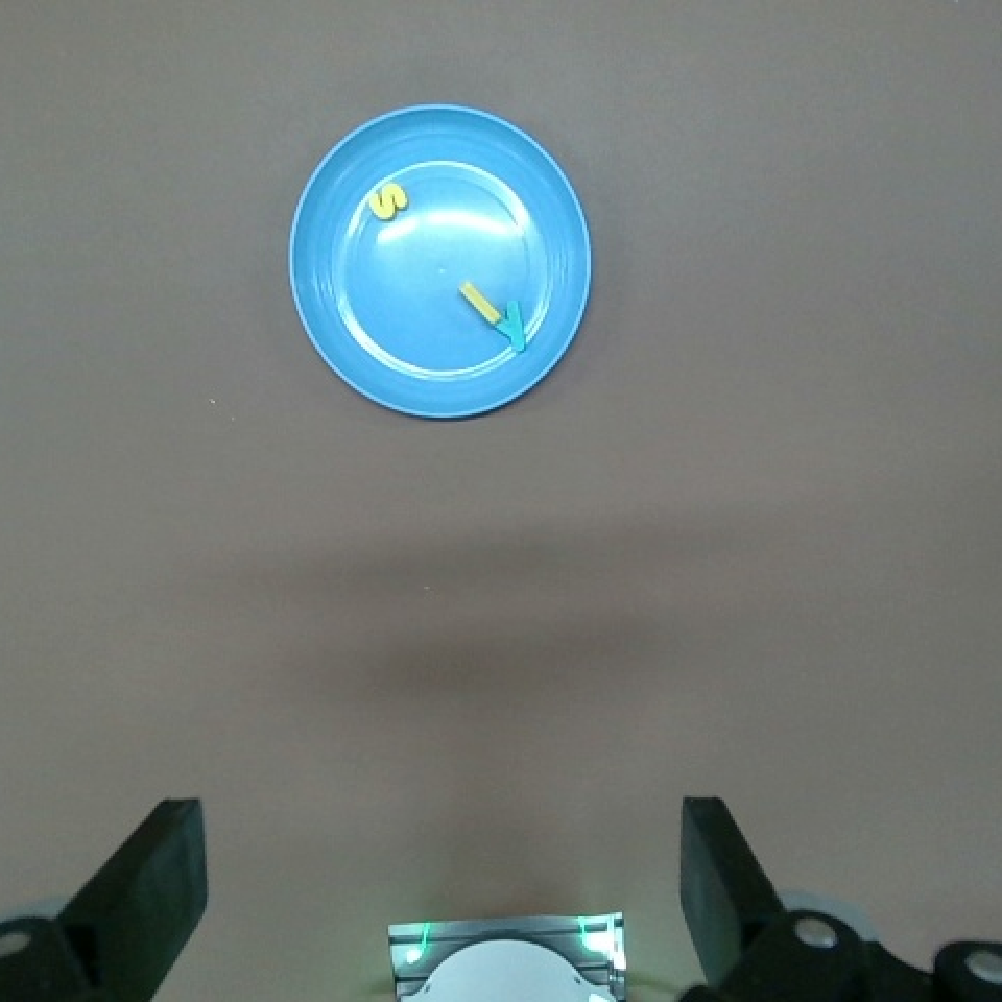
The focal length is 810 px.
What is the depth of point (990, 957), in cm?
9.6
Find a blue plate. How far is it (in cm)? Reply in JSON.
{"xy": [437, 199], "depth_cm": 53.7}
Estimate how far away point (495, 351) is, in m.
0.558
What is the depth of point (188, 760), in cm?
63.6
